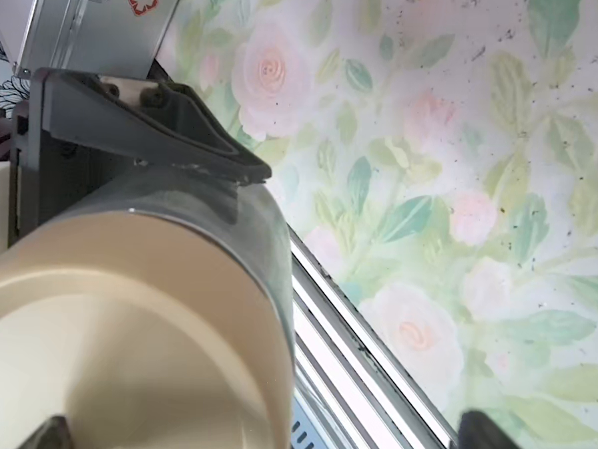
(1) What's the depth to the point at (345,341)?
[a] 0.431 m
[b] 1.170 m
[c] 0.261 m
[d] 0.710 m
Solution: [a] 0.431 m
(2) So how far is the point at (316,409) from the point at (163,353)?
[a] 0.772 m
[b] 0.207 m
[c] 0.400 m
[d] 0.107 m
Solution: [c] 0.400 m
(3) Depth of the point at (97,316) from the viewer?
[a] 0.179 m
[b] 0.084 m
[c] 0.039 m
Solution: [b] 0.084 m
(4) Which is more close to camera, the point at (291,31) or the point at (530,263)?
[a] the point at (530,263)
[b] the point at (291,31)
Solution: [a] the point at (530,263)
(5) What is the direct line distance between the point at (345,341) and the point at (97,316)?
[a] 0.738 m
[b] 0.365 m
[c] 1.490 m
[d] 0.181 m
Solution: [b] 0.365 m
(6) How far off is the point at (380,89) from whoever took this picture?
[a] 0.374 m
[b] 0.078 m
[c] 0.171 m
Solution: [a] 0.374 m
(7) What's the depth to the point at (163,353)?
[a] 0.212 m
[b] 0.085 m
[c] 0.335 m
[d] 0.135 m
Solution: [b] 0.085 m
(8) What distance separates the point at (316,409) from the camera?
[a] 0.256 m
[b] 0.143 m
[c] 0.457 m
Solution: [c] 0.457 m
